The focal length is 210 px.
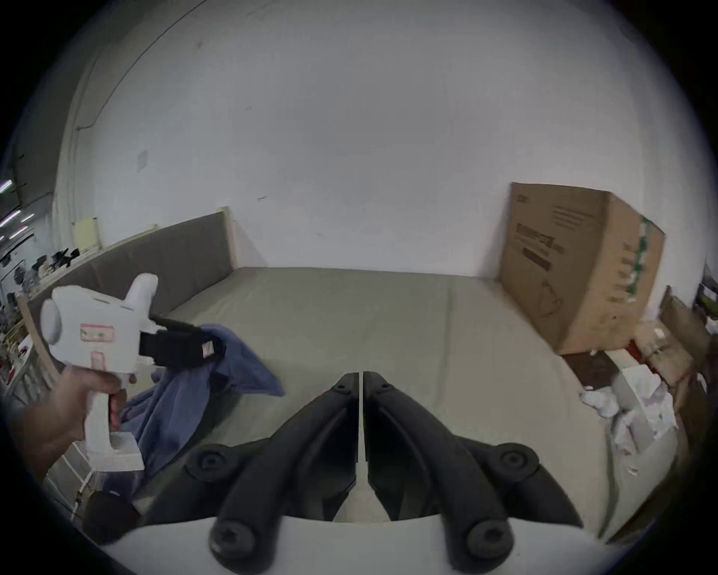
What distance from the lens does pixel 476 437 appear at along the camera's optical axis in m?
0.295

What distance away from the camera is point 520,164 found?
0.711m

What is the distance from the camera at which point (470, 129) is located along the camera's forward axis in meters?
0.699

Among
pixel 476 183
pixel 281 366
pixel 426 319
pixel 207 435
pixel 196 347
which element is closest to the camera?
pixel 196 347

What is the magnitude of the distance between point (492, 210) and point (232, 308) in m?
1.230

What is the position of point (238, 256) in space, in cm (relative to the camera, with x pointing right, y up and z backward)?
(-75.0, 19.7, -117.9)

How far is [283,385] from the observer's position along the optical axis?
0.432 meters

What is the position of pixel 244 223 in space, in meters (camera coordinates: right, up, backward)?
(-0.662, 0.372, -1.084)

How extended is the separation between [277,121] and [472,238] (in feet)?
3.766

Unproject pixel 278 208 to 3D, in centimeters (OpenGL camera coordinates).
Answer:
(-42.4, 41.7, -102.1)

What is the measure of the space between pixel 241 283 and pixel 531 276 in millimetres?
1304

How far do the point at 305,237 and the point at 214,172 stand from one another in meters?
0.743

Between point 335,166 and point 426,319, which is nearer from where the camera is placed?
point 426,319

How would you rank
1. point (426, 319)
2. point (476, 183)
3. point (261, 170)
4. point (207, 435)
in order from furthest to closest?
point (261, 170) > point (476, 183) > point (426, 319) > point (207, 435)

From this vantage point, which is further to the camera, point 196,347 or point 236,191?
point 236,191

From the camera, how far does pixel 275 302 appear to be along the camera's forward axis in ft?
2.554

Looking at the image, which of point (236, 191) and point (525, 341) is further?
point (236, 191)

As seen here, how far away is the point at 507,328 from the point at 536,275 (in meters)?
0.258

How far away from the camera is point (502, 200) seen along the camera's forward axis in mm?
819

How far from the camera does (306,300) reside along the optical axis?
0.792 metres

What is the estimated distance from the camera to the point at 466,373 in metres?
0.449

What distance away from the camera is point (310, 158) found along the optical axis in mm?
886

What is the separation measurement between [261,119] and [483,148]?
3.647 feet
